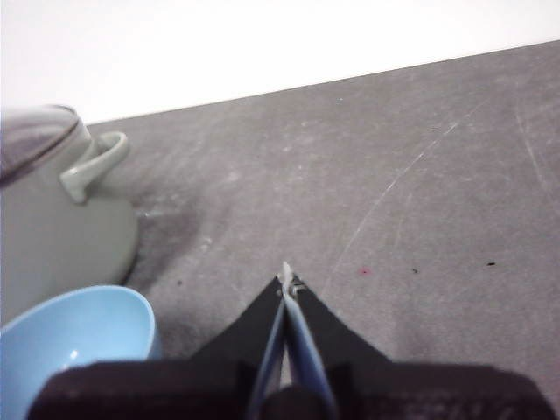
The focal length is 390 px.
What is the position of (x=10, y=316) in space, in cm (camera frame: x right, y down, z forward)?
(-17.9, 7.0, 25.7)

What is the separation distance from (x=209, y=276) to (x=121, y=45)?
1.978ft

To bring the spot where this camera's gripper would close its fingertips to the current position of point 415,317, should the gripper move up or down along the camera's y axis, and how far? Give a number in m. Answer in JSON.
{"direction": "down", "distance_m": 0.046}

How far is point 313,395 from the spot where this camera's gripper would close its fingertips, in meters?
0.06

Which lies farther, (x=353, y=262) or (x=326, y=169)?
(x=326, y=169)

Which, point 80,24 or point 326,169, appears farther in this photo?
point 80,24

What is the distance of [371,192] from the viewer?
1.310 ft

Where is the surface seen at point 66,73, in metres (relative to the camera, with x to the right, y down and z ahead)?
(-0.442, -0.272, 0.794)

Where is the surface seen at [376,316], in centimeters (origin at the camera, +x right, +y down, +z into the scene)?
(6.1, 7.3, 27.0)

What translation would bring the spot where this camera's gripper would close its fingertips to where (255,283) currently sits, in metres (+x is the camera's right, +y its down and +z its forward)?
(-0.025, 0.036, 0.190)

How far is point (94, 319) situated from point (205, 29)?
60.1 cm

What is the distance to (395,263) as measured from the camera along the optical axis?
0.31m

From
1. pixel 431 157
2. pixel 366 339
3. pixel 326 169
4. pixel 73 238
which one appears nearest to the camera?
pixel 366 339

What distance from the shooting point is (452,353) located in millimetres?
235

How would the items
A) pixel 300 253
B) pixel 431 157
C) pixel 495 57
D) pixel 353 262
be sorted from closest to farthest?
pixel 353 262, pixel 300 253, pixel 431 157, pixel 495 57

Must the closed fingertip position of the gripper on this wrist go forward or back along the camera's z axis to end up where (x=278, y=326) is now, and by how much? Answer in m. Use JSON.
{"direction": "back", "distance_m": 0.030}

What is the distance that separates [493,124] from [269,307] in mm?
455

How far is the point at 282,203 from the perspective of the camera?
0.42 metres

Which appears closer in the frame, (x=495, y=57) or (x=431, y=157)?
(x=431, y=157)

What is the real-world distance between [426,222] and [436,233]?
0.053 ft

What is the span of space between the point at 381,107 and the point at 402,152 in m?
0.16

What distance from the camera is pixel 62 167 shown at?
28.2 cm

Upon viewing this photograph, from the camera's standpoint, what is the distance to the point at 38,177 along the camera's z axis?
0.27 m

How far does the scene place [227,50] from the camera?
73.7cm

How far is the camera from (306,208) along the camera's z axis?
1.318 feet

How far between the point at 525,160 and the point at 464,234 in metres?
0.13

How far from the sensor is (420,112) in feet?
1.77
